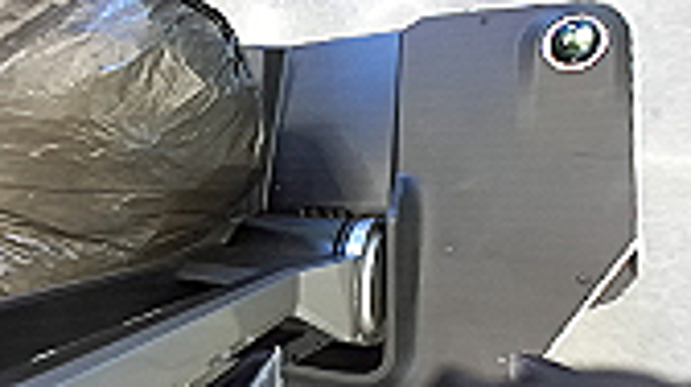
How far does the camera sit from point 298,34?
approx. 0.823 meters
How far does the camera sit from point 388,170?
approx. 0.436 meters
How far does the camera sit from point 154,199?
approx. 0.284 meters
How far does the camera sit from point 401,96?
approx. 0.428 meters
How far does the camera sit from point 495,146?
approx. 0.383 meters
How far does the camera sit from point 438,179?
approx. 0.396 meters
